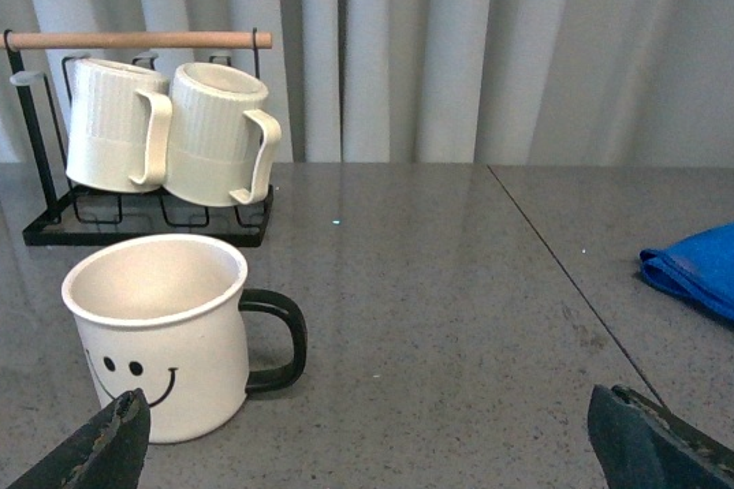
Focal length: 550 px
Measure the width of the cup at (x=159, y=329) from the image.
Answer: 10.3cm.
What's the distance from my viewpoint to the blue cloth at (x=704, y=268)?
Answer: 41.0cm.
